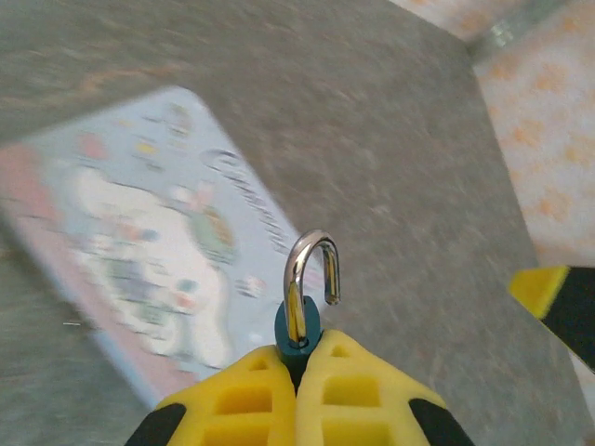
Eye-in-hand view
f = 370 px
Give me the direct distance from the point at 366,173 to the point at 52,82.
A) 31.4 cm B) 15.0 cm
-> A)
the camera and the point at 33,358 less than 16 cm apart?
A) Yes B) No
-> B)
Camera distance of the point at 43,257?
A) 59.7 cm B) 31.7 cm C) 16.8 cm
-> C)
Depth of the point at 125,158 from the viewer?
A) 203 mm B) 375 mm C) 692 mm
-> A)
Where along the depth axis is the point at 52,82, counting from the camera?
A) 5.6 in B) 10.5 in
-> B)
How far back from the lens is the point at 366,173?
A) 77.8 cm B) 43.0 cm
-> B)
